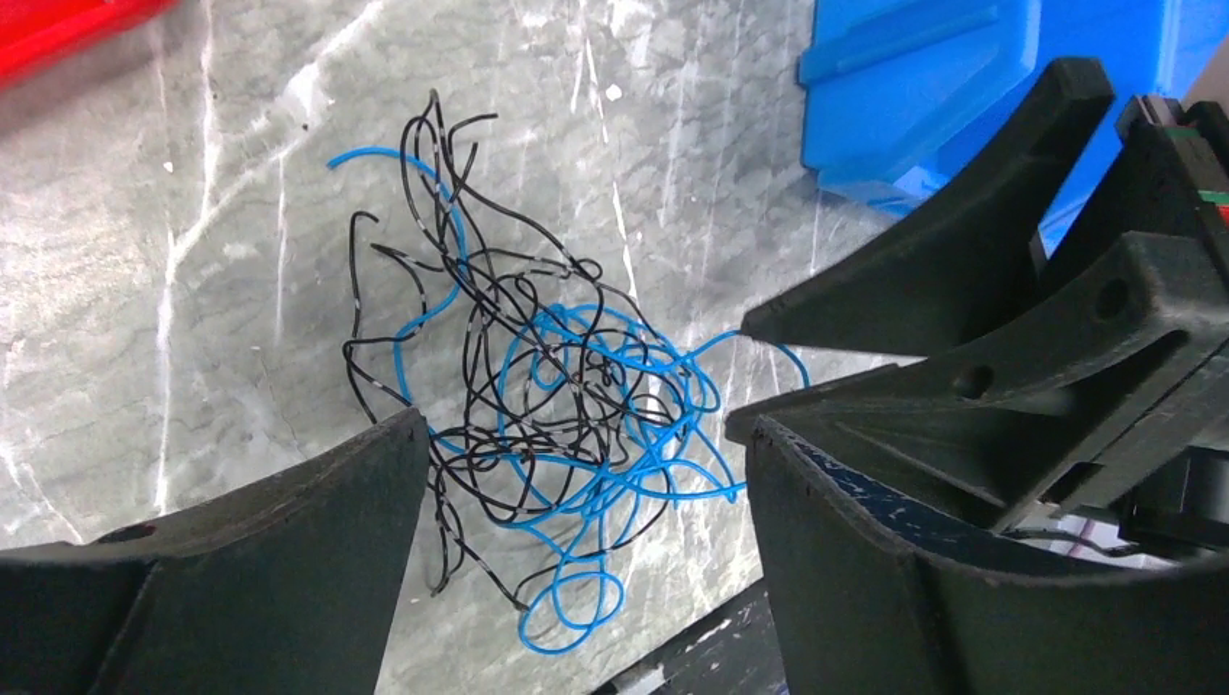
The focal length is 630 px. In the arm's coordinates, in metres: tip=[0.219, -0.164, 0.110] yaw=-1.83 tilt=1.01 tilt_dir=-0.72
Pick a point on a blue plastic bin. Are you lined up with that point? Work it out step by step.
Blue plastic bin: pixel (919, 68)
Where the gripper would land if lowered straight down: (441, 391)
Gap right in the picture: about 0.185 m
Gap up in the picture: about 0.139 m
Picture right, in the arm's axes = (cos(yaw), sin(yaw)) = (cos(-1.83), sin(-1.83)) = (-0.256, -0.967)
Picture up, in the arm's axes = (-sin(yaw), cos(yaw)) = (0.967, -0.256)
Move = gap right * picture right + gap up * picture up = 0.185 * (-0.256, -0.967) + 0.139 * (0.967, -0.256) = (0.087, -0.214) m
Goal = tip + move = (0.219, -0.164) + (0.087, -0.214) = (0.306, -0.378) m
Distance to move = sqrt(0.087^2 + (-0.214)^2) = 0.231 m
Lined up (within 0.02 m)? 0.231 >= 0.02, so no
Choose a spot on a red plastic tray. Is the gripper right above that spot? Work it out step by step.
Red plastic tray: pixel (48, 28)
Where the gripper would land if lowered straight down: (441, 391)
Gap right in the picture: about -0.105 m
Gap up in the picture: about 0.090 m
Picture right, in the arm's axes = (cos(yaw), sin(yaw)) = (cos(-1.83), sin(-1.83)) = (-0.256, -0.967)
Picture up, in the arm's axes = (-sin(yaw), cos(yaw)) = (0.967, -0.256)
Move = gap right * picture right + gap up * picture up = -0.105 * (-0.256, -0.967) + 0.090 * (0.967, -0.256) = (0.114, 0.078) m
Goal = tip + move = (0.219, -0.164) + (0.114, 0.078) = (0.333, -0.086) m
Distance to move = sqrt(0.114^2 + 0.078^2) = 0.138 m
Lined up (within 0.02 m)? 0.138 >= 0.02, so no
